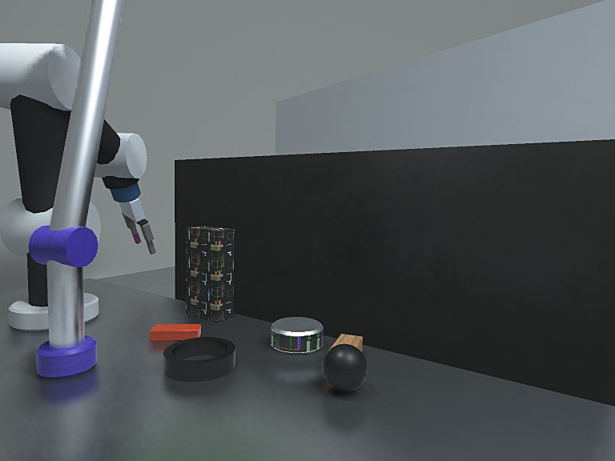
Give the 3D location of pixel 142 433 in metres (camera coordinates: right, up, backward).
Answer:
(-0.166, -0.204, -0.395)

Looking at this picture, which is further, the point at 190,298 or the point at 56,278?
the point at 190,298

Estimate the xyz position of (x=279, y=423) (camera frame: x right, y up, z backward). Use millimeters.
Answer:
(-29, -205, -415)

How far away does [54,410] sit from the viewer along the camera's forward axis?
43.2cm

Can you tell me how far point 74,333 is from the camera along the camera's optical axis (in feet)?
1.711

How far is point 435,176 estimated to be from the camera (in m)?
0.850

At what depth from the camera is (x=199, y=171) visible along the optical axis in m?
1.257

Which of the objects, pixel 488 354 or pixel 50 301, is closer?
pixel 50 301

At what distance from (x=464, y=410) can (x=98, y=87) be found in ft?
2.060

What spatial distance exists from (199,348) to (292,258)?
51.2 centimetres

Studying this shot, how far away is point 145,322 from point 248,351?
0.818ft

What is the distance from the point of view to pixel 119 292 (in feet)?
3.117

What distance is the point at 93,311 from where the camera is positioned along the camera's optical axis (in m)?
0.741

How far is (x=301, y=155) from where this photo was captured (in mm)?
1039

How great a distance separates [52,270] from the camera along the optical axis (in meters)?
0.506

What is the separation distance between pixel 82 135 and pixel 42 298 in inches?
13.56

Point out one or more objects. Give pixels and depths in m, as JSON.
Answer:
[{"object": "block", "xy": [174, 332], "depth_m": 0.642}, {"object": "box", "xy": [210, 273], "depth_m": 0.741}, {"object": "ball", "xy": [344, 367], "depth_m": 0.464}]

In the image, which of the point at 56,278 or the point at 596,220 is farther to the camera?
the point at 596,220
